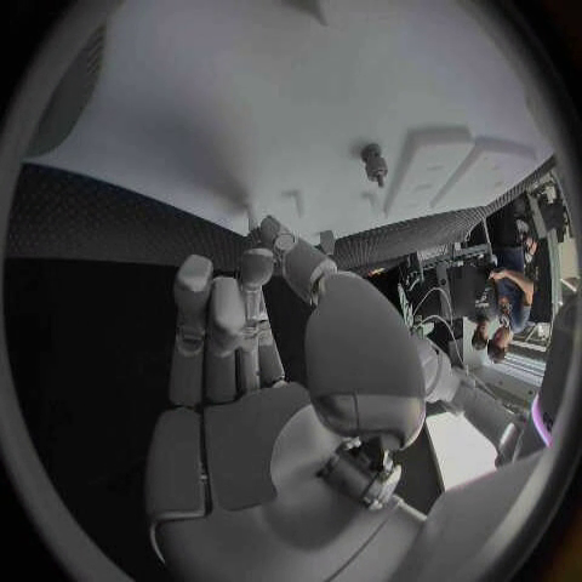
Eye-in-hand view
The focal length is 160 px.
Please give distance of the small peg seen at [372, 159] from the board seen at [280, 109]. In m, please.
0.061 meters.
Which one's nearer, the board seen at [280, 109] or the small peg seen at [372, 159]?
The board.
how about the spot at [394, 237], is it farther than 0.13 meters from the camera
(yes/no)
Yes.
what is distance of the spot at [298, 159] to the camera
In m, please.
0.088 meters.
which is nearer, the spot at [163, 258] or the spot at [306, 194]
The spot at [306, 194].
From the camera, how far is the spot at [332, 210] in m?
0.159 meters.
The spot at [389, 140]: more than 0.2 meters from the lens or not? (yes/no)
No.
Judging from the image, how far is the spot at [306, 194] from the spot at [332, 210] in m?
0.045 meters.
